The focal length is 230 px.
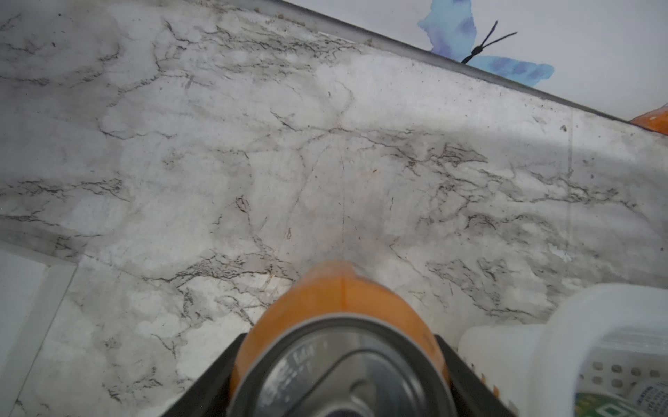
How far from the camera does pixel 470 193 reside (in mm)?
194

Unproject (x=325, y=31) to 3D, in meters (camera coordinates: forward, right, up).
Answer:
(0.207, -0.010, 0.150)

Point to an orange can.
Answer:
(335, 303)

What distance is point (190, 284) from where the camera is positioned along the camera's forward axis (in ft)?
0.535

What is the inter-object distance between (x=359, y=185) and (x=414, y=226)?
53 mm

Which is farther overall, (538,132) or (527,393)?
(538,132)

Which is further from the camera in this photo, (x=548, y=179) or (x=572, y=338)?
(x=548, y=179)

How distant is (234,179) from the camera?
0.583 ft

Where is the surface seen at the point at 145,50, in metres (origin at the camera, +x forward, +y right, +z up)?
(0.188, -0.154, 0.122)

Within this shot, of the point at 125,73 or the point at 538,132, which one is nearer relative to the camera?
the point at 125,73

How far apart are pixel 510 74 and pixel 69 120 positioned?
36.5cm

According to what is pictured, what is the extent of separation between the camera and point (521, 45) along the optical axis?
0.194 meters

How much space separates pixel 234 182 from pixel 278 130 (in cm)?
5.2

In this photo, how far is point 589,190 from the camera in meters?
0.204

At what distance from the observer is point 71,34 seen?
0.184 metres

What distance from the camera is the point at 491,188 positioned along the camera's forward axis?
0.643 ft

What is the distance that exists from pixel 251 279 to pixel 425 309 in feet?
0.424

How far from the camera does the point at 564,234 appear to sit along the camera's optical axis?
7.68 inches
